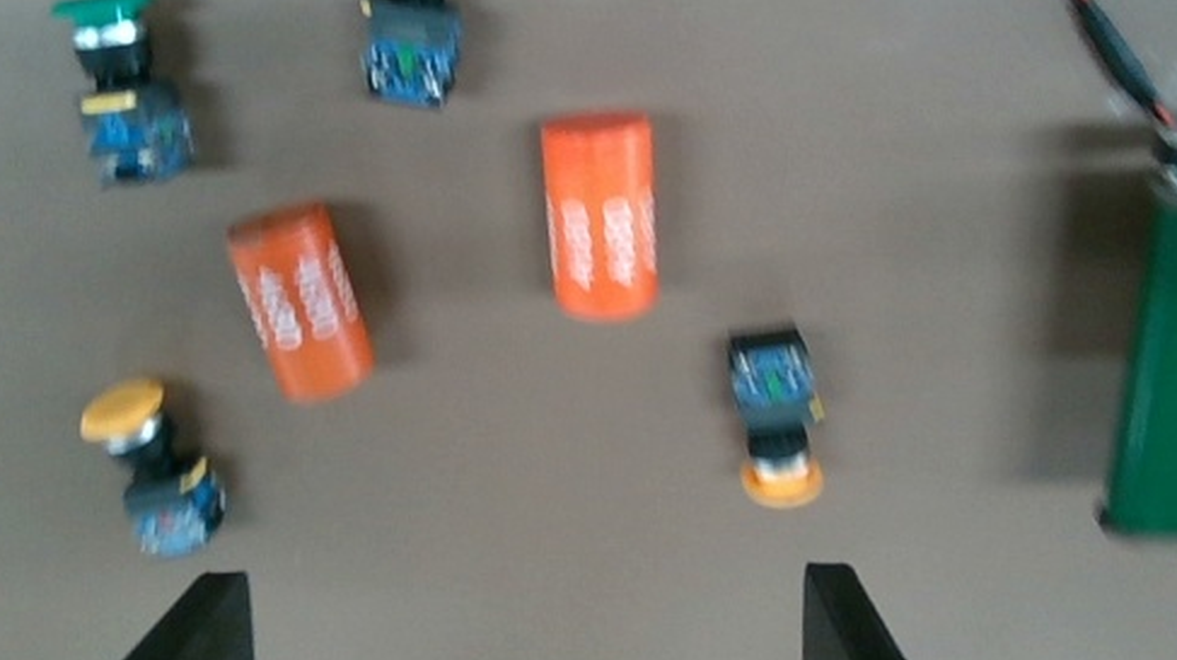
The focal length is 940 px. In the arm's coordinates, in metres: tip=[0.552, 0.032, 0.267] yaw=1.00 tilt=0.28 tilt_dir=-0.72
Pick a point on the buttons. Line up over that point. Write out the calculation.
Buttons: at (404, 8)
Going straight down, the gripper lands at: (589, 180)
Error right in the image ≈ -0.073 m
Error up in the image ≈ 0.068 m
Image right, in the arm's axes = (cos(yaw), sin(yaw)) = (cos(1.00), sin(1.00)) = (0.540, 0.841)
Image up, in the arm's axes = (-sin(yaw), cos(yaw)) = (-0.841, 0.540)
Move = error right * image right + error up * image up = -0.073 * (0.540, 0.841) + 0.068 * (-0.841, 0.540) = (-0.097, -0.025) m
Goal = tip + move = (0.552, 0.032) + (-0.097, -0.025) = (0.455, 0.007) m
Length of the move = sqrt((-0.097)^2 + (-0.025)^2) = 0.100 m
Lined up to begin with (within 0.02 m)? 0.100 >= 0.02, so no
